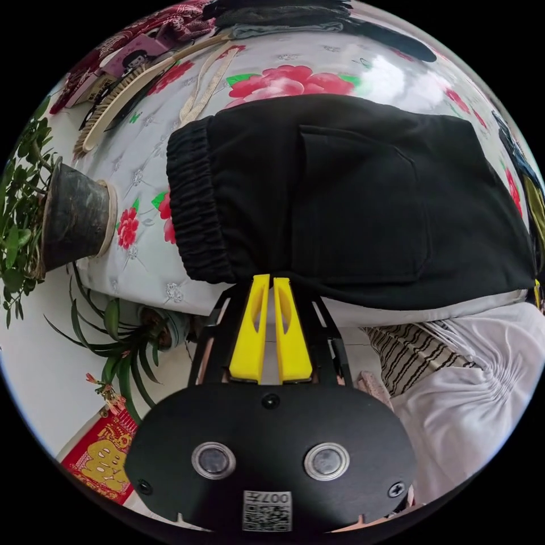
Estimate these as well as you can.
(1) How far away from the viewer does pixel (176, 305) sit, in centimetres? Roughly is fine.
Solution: 28 cm.
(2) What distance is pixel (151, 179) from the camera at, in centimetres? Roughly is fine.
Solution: 24 cm.
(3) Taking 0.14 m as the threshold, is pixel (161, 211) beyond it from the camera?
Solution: Yes.
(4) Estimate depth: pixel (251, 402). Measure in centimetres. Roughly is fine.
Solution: 4 cm.
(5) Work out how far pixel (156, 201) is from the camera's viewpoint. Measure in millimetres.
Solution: 242 mm.
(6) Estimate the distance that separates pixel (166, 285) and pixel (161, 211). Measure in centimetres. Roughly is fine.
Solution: 14 cm.
